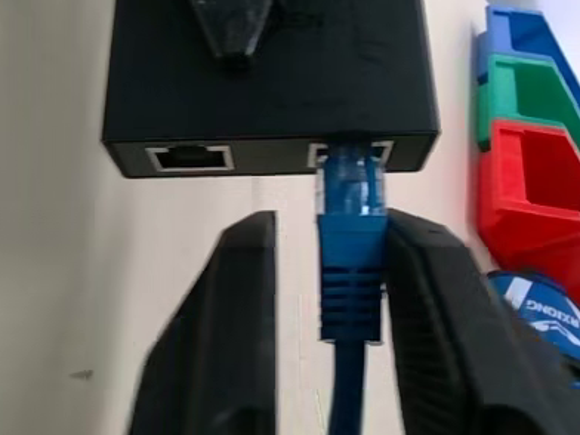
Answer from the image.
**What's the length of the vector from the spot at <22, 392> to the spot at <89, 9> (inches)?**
Just about 5.7 in.

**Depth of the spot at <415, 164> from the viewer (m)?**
0.115 m from the camera.

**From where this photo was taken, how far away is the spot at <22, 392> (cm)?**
Roughly 16.7 cm from the viewpoint.

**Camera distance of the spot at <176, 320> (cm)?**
7.6 cm or so.

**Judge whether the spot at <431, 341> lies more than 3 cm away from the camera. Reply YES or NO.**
YES

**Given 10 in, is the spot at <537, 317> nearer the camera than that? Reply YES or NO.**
NO

